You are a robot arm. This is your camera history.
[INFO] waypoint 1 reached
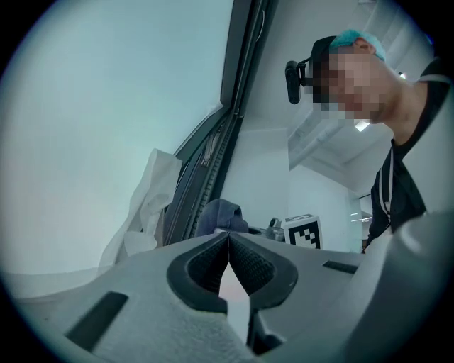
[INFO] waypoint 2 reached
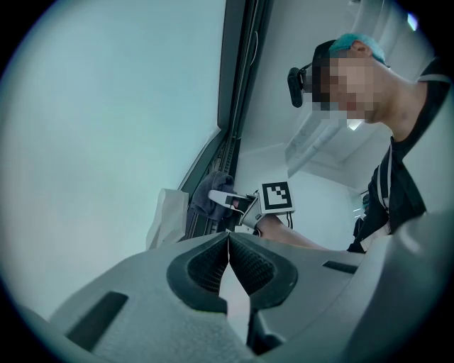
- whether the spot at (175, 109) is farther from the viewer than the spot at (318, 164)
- no
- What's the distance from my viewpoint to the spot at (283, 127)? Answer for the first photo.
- 53.2cm
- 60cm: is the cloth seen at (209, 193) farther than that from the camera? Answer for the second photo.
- no
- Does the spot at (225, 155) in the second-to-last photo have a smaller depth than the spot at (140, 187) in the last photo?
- no
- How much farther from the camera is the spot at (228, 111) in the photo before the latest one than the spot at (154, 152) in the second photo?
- 24.1cm
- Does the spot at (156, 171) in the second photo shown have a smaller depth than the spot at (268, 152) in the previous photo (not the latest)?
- yes
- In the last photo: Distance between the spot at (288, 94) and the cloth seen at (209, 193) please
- 52.4cm
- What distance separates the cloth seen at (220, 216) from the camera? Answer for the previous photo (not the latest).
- 20.2cm
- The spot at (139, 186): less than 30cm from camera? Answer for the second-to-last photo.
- yes
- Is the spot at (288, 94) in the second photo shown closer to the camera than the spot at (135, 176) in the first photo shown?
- no
